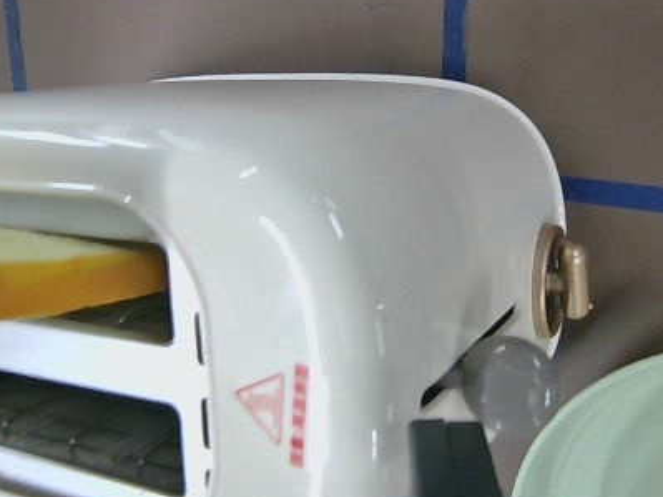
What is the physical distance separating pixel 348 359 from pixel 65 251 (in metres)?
0.075

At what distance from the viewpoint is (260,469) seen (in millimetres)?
181

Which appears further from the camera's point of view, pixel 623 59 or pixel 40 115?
pixel 623 59

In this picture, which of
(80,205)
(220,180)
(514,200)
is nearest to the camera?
(220,180)

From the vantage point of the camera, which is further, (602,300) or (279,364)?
(602,300)

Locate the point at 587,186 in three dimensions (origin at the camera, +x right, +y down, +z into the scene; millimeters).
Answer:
(98, -23, 288)

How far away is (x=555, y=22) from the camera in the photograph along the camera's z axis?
0.275 m

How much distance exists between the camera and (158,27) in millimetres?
361

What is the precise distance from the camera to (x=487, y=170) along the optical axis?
220 mm

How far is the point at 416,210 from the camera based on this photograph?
0.590 ft

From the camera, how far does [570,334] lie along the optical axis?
0.309 metres

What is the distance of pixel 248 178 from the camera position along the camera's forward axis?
16.5 cm

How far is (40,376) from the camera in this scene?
21.7 centimetres

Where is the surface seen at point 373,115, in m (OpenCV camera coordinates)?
(0.011, -0.035, 0.199)

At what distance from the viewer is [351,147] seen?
179 mm

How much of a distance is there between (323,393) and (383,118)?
0.241ft

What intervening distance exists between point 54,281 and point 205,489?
6.3cm

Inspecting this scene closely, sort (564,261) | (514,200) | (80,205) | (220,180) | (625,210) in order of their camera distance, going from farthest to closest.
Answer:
(625,210) → (564,261) → (514,200) → (80,205) → (220,180)

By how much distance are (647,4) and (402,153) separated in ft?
0.430

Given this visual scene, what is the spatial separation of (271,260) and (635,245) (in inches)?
6.92

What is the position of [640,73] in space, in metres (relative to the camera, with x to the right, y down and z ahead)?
(0.111, -0.062, 0.266)

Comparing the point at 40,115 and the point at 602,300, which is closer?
the point at 40,115

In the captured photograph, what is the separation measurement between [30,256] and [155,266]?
3.3 centimetres
